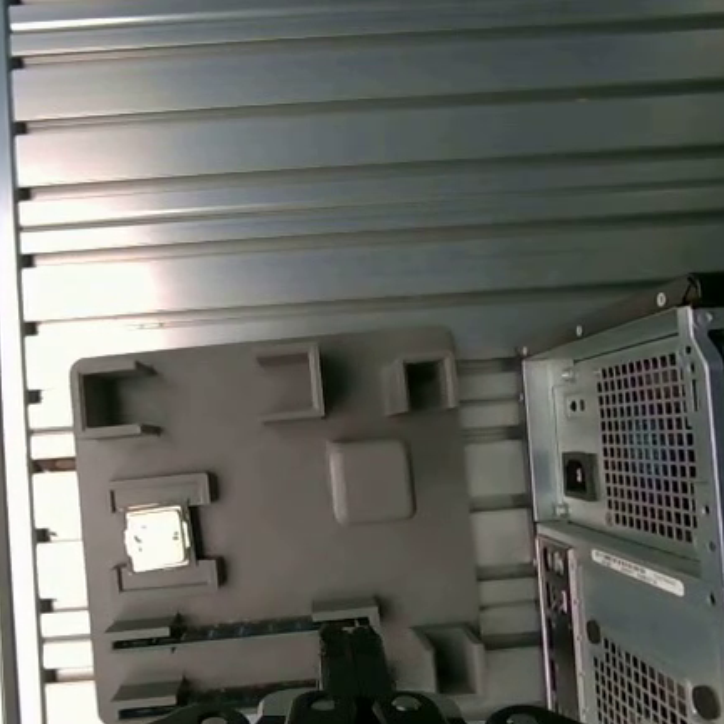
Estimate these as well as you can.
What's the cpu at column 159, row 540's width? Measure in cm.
3.7
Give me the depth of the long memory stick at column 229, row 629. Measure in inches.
14.3
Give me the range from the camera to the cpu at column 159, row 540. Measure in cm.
36.0
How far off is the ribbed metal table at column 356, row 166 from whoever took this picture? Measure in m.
0.390
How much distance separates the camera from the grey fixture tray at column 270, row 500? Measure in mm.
373
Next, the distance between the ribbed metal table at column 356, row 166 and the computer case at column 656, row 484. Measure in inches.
9.4
